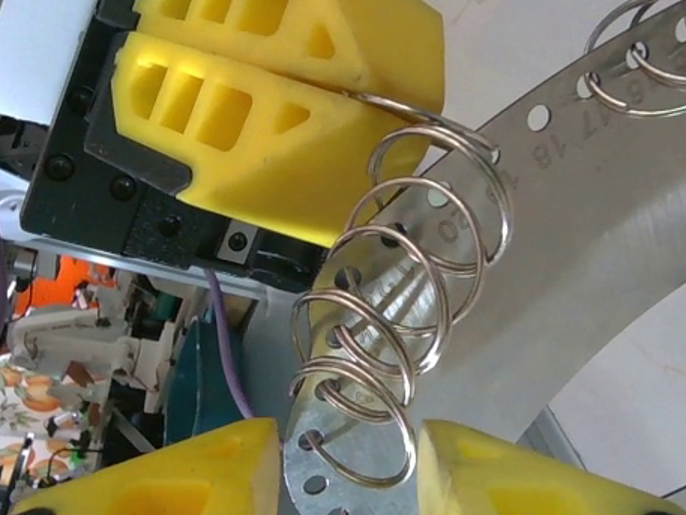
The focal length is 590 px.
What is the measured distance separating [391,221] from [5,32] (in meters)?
0.105

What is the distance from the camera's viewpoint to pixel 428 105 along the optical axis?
8.8 cm

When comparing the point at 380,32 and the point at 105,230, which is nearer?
the point at 380,32

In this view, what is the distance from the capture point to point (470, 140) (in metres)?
0.087

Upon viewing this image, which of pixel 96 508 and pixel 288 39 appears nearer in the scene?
pixel 96 508

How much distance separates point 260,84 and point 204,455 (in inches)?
2.14

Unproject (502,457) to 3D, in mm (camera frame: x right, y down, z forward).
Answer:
(21, 26, 78)

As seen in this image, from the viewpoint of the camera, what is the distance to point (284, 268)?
0.178 m

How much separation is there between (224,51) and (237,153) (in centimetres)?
1.9

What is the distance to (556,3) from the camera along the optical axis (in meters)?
0.349

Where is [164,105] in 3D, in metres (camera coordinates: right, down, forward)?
(-0.032, -0.027, 0.105)

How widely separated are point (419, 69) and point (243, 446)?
0.199 ft

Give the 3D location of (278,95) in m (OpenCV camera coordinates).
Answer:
(-0.010, -0.024, 0.088)

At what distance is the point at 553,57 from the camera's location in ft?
1.114

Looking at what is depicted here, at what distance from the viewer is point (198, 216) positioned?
157 millimetres

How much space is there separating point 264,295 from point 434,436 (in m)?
0.702

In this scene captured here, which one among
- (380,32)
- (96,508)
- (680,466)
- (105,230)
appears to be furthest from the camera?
(680,466)

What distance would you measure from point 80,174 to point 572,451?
23.0 centimetres

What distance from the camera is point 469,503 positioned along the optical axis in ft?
0.219

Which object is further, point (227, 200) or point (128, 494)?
point (227, 200)

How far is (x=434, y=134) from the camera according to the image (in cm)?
8.4

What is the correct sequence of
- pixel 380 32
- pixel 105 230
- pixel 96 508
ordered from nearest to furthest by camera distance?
pixel 96 508
pixel 380 32
pixel 105 230

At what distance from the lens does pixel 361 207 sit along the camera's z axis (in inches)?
3.74
